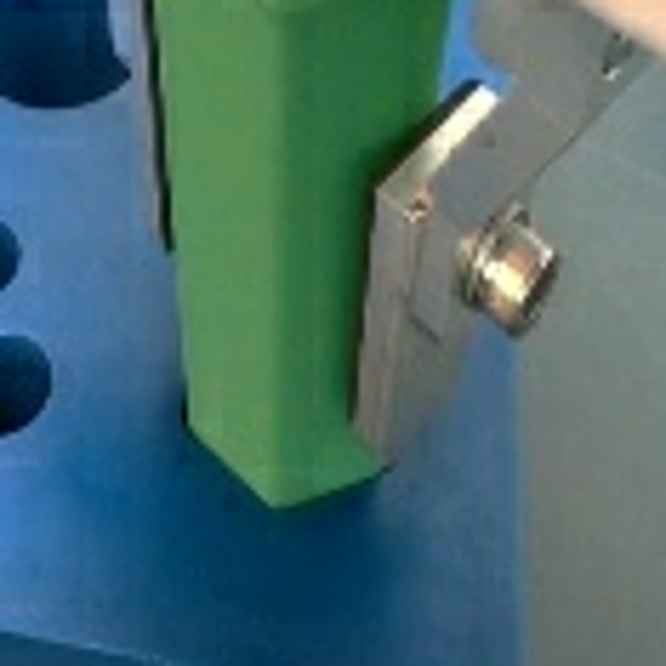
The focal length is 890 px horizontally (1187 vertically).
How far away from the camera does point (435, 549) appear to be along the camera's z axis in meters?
0.158

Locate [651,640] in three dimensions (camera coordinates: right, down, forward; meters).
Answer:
(0.074, 0.054, 0.210)

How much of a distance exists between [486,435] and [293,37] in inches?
3.38

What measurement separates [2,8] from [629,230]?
0.187 meters

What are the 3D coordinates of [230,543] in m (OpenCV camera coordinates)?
(-0.018, 0.028, 0.154)

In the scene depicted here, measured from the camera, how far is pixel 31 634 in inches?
5.53

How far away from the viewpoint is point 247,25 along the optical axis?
4.25 inches

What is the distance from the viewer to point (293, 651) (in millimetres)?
145

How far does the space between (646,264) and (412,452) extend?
13.6 centimetres

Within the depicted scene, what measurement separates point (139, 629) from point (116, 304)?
5.6 centimetres

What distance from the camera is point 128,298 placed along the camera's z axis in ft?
0.592

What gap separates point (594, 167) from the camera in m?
0.296

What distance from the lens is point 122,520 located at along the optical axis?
0.154 meters

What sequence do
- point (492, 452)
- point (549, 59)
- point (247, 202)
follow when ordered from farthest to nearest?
point (492, 452)
point (247, 202)
point (549, 59)

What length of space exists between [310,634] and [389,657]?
0.045ft

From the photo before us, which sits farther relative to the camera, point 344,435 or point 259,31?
point 344,435

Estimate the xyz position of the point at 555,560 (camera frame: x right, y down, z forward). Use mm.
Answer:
(54, 42, 219)

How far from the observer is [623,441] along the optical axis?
240 mm

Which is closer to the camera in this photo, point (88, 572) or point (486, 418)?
point (88, 572)

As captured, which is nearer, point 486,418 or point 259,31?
point 259,31

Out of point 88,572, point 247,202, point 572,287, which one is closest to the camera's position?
point 247,202

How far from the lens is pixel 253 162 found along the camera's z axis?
0.117 meters
